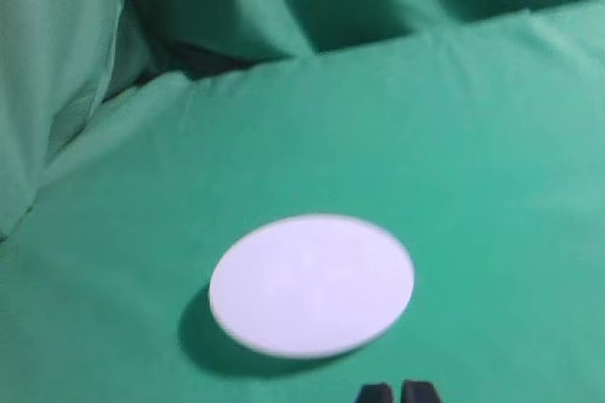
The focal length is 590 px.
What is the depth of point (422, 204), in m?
0.41
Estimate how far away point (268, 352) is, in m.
0.32
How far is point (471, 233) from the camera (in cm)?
37.7
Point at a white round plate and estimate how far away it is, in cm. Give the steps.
Pixel: (310, 285)
Opposite edges: (210, 286), (412, 286)
Size in pixels = 412 - 210 = 202 px
Real size ≈ 11.8 cm
Depth = focal length × real size / size in pixels = 590 × 11.8 / 202 = 34.5 cm
